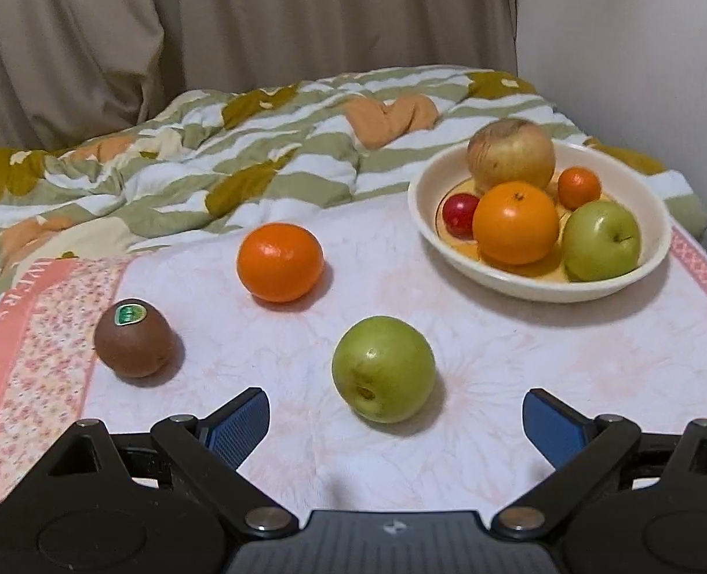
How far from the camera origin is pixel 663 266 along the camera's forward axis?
26.1 cm

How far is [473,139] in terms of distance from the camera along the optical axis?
1.041 feet

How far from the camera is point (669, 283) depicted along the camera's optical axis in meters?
0.250

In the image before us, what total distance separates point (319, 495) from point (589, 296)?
188 mm

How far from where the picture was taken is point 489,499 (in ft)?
0.589

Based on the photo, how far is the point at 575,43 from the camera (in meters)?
0.885

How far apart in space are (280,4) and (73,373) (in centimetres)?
128.4

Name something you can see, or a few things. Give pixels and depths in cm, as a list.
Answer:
- cream fruit bowl (655, 259): 22.6 cm
- green apple (383, 368): 19.4 cm

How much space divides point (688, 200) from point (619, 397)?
0.443 metres

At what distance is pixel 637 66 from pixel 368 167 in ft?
2.095

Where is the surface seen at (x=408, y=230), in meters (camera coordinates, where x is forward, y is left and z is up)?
(0.333, -0.042, 0.044)

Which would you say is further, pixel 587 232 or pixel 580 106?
pixel 580 106

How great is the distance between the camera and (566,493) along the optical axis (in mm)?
60

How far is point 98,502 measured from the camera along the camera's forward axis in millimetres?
55

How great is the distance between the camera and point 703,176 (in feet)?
2.014

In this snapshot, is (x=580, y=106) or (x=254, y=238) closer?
(x=254, y=238)

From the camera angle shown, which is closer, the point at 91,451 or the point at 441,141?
the point at 91,451

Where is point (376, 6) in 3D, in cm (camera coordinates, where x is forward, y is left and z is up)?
(118.4, -5.6, 90.6)
